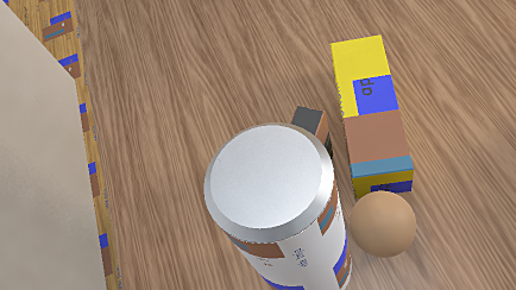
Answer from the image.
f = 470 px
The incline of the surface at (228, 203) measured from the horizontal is 0 degrees.
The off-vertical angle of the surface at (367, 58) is 90 degrees.
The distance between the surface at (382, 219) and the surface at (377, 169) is 4 cm.
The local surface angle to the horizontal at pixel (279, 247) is 90 degrees.
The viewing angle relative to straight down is 33 degrees.
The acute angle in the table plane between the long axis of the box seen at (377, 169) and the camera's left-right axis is 88 degrees.
